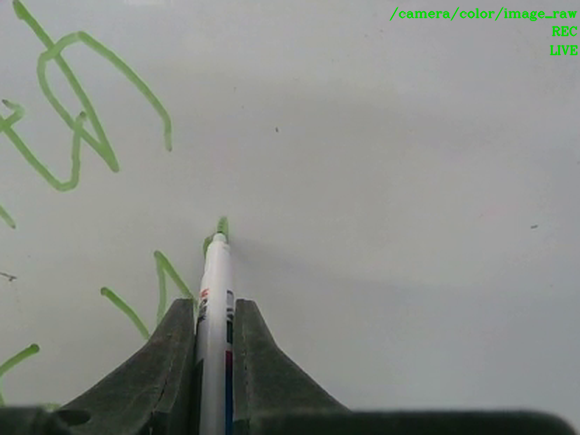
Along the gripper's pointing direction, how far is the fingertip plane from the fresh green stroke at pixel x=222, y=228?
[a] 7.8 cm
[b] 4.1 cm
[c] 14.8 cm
[b] 4.1 cm

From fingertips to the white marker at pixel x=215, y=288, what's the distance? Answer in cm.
0.8 cm.

